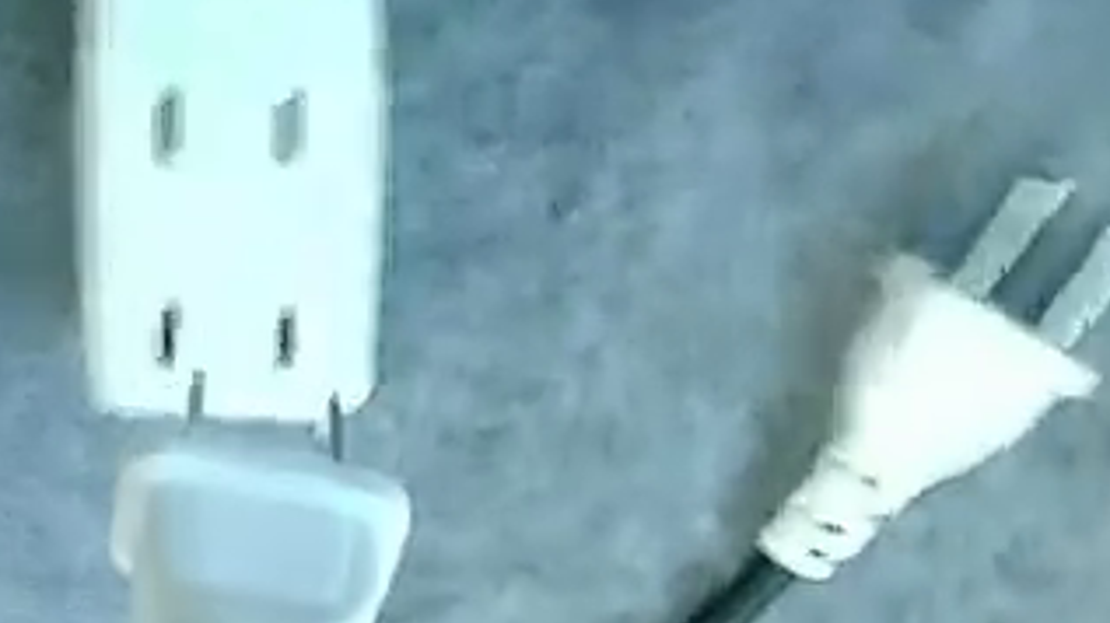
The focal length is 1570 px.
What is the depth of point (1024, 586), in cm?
20.4
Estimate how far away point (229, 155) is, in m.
0.156
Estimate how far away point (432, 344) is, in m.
0.185
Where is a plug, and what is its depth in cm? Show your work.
Position in the image: (950, 379)
Edge pixels: (882, 289), (996, 453)
Size in pixels = √((996 - 882)² + (453 - 289)²) = 200 px
Actual size ≈ 2.3 cm
Depth = focal length × actual size / size in pixels = 1570 × 2.3 / 200 = 18.1 cm
